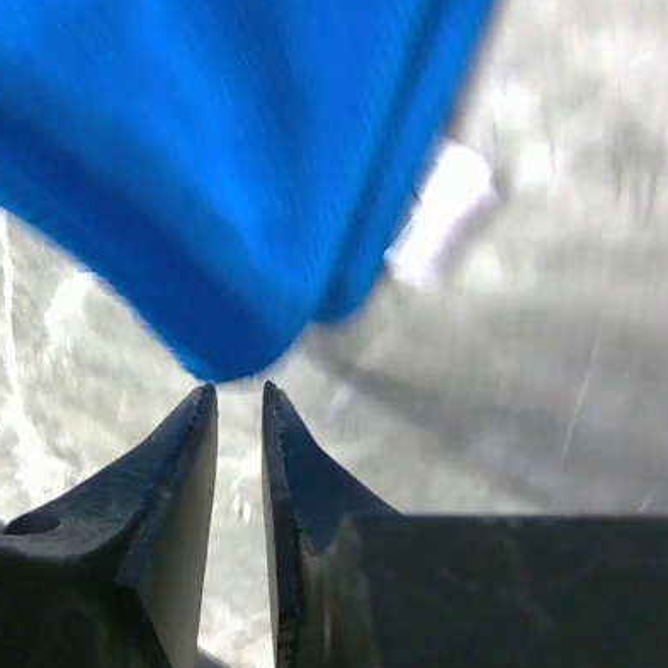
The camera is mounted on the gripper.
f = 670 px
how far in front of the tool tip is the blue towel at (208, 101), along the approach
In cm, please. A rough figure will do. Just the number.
4
